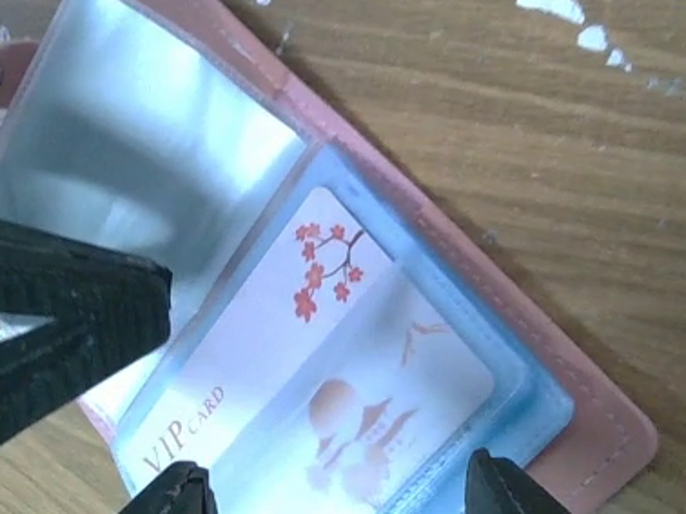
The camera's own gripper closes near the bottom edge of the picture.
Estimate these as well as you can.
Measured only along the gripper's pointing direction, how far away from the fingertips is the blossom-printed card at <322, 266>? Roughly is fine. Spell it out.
Five centimetres.
